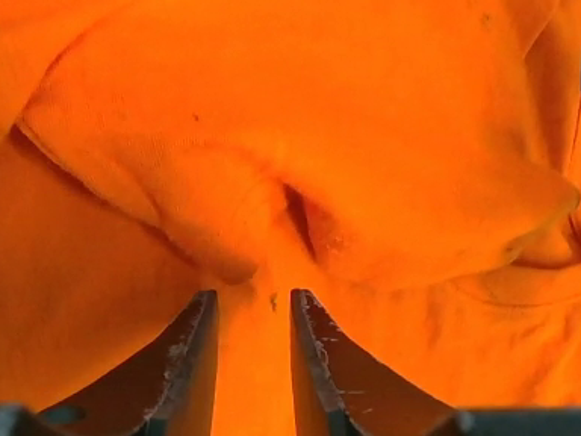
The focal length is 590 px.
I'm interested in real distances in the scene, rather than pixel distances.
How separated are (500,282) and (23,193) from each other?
17.3 centimetres

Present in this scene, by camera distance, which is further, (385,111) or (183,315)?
(385,111)

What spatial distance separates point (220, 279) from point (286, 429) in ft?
0.174

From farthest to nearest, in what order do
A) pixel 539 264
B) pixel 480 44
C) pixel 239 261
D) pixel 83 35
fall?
pixel 539 264 → pixel 480 44 → pixel 239 261 → pixel 83 35

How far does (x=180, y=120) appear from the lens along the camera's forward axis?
0.129 metres

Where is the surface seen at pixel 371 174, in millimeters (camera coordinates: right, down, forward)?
(21, -12, 160)

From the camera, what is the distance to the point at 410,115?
0.180 meters

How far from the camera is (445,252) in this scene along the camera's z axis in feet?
0.574

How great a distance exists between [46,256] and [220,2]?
0.235ft

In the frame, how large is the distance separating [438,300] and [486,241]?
0.106 feet

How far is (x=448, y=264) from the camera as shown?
0.183 metres

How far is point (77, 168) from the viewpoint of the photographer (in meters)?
0.122

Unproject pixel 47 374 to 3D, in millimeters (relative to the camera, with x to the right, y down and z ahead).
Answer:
(-55, 35, 128)

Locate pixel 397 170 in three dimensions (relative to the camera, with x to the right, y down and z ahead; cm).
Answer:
(2.9, -1.4, 16.7)

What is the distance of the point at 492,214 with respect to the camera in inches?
7.28

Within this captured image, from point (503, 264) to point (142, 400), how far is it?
16.6 centimetres

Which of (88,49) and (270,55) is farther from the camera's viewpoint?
(270,55)

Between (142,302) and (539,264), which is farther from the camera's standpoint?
(539,264)

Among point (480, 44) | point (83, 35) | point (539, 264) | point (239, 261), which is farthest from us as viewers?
point (539, 264)

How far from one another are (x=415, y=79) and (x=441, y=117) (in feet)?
0.051

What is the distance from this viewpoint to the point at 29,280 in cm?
12.4

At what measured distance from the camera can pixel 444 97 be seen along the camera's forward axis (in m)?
0.190

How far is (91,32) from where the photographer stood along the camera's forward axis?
0.122 metres
